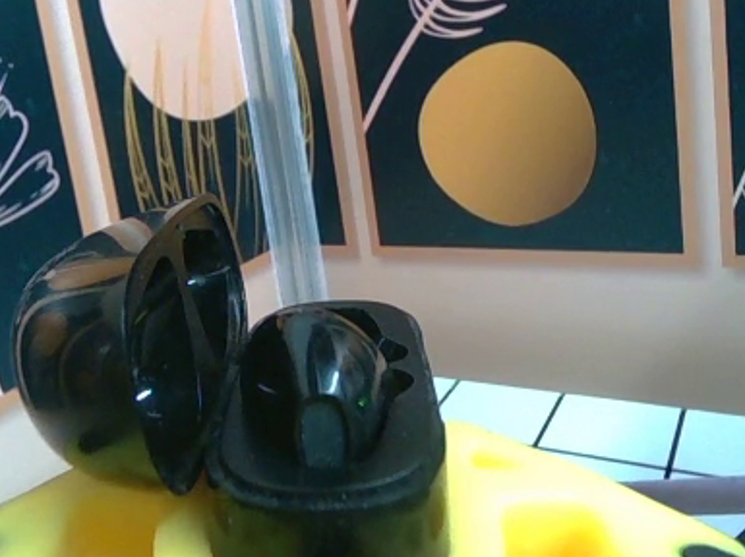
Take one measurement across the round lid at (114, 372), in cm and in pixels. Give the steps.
True span ≈ 2.9 cm
Edge pixels: (83, 469), (169, 207)
Span in the image = √((169 − 83)² + (469 − 207)²) = 276 px
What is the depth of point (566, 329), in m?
0.753
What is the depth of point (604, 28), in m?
0.672
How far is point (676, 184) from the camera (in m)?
0.672
